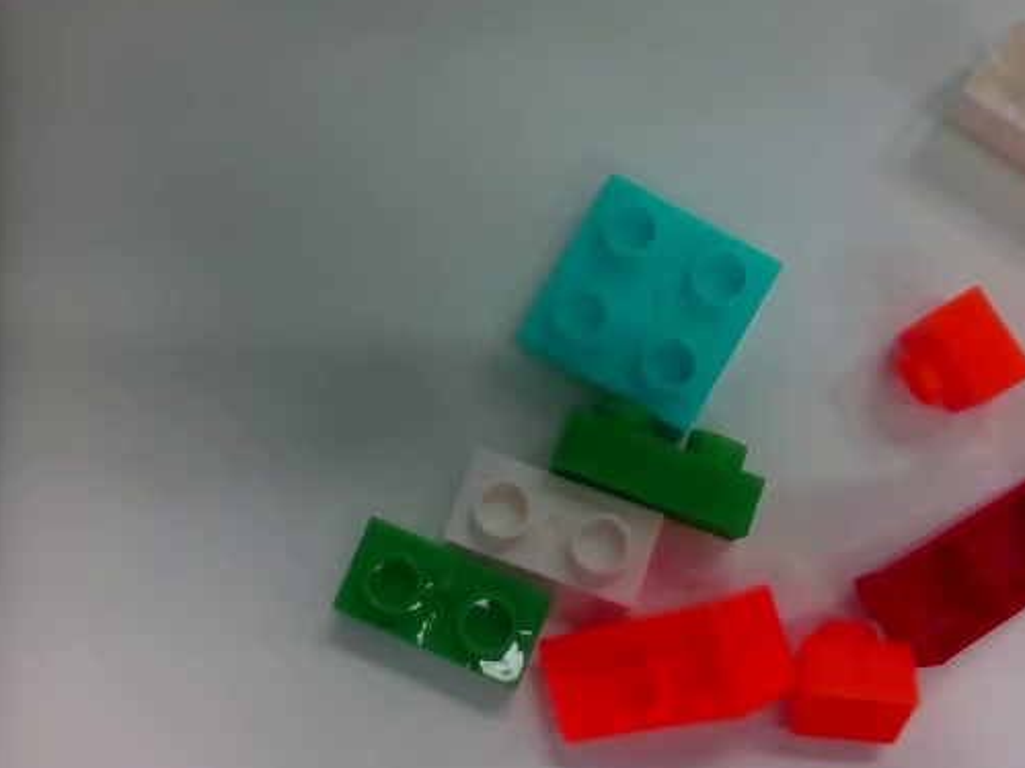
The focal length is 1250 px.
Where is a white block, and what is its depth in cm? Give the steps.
Location: (555, 528)
Opposite edges: (459, 493), (648, 563)
Apparent size = √((648 - 459)² + (563 - 493)²) = 202 px
True size ≈ 3.0 cm
Distance = focal length × true size / apparent size = 1250 × 3.0 / 202 = 18.6 cm
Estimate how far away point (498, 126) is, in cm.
20.8
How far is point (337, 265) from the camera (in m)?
0.21
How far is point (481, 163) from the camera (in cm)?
20.7
